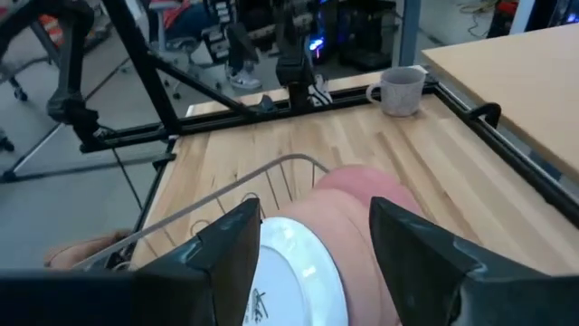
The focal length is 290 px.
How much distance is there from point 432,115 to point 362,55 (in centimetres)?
221.7

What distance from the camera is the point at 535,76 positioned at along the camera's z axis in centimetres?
72.3

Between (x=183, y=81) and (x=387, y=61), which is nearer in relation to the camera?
(x=183, y=81)

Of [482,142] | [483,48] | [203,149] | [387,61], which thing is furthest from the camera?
[387,61]

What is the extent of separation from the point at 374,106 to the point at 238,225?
0.72 metres

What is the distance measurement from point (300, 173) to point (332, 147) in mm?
103

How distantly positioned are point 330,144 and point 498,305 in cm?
61.1

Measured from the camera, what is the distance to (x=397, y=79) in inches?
28.58

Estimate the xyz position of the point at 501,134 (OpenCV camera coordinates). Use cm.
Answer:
(42.6, -5.7, 58.5)

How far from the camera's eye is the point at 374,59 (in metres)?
2.60

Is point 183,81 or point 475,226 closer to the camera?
point 475,226

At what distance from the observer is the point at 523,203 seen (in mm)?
457

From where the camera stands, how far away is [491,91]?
27.70 inches

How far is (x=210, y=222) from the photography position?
540 mm

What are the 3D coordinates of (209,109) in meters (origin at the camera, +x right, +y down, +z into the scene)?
(-0.244, -0.164, 0.894)

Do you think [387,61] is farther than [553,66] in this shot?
Yes

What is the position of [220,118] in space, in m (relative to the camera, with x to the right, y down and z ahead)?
(-0.191, -0.124, 0.812)

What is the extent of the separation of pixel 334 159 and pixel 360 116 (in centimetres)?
17.3

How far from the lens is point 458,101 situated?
0.70m

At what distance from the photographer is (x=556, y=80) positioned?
2.277 ft

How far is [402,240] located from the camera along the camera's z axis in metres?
0.08

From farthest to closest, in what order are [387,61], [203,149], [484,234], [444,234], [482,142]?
[387,61]
[203,149]
[482,142]
[484,234]
[444,234]

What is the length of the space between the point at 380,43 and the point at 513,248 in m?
2.62
